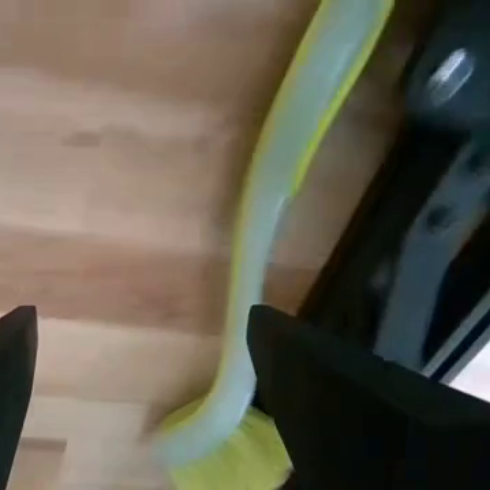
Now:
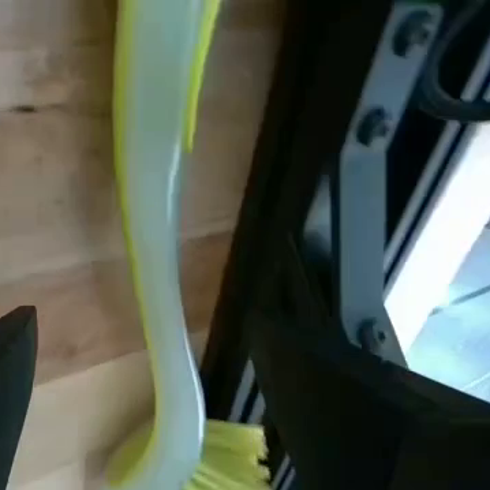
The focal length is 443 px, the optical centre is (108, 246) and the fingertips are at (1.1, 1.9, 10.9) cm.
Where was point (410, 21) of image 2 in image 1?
[481, 151]
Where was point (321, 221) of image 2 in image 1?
[380, 280]
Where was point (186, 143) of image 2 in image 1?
[294, 185]
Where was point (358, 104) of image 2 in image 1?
[427, 200]
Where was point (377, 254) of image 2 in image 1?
[420, 319]
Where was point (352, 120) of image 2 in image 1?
[421, 211]
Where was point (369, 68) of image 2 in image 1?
[441, 177]
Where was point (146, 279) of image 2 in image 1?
[243, 273]
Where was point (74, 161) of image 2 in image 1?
[220, 183]
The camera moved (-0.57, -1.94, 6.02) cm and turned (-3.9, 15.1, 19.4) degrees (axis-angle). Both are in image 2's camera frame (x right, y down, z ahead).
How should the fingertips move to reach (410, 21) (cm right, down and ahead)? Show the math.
In image 1: (481, 151)
Lens distortion: small
Corrected for the turn = (481, 151) rotated by (3.9, -15.1, -19.4) degrees = (275, 50)
Disparity in x = 275 - 410 = -135 px
Pixels from centre = 275 - 108 = 167 px
Depth = (focal length * move right - pixels from centre * move ahead) / disparity = (443 * (-0.57) - 167 * 6.02) / (-135) = (-252.51 - 1005.34) / (-135) = -1257.85 / (-135) = 9.3 cm
Right of the camera = (x - centre x) * depth / focal length = (410 - 108) * 9.3 / 443 = 6.3 cm
Down from the camera = (y - centre y) * depth / focal length = (21 - 246) * 9.3 / 443 = -4.7 cm
Offset = (right, down, depth) - fingertips = (6.3, -4.7, 9.3) - (1.1, 1.9, 10.9) = (5.2, -6.6, -1.6) cm
Between the fingers? no
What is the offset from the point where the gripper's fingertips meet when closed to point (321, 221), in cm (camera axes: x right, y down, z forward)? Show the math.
In image 1: (380, 280)
Lens distortion: small
Corrected for the turn = (380, 280) rotated by (3.9, -15.1, -19.4) degrees = (233, 184)
Disparity in x = 233 - 321 = -88 px
Pixels from centre = 233 - 108 = 125 px
Depth = (focal length * move right - pixels from centre * move ahead) / disparity = (443 * (-0.57) - 125 * 6.02) / (-88) = (-252.51 - 752.5) / (-88) = -1005.01 / (-88) = 11.4 cm
Right of the camera = (x - centre x) * depth / focal length = (321 - 108) * 11.4 / 443 = 5.5 cm
Down from the camera = (y - centre y) * depth / focal length = (221 - 246) * 11.4 / 443 = -0.6 cm
Offset = (right, down, depth) - fingertips = (5.5, -0.6, 11.4) - (1.1, 1.9, 10.9) = (4.4, -2.5, 0.5) cm
Between the fingers? no
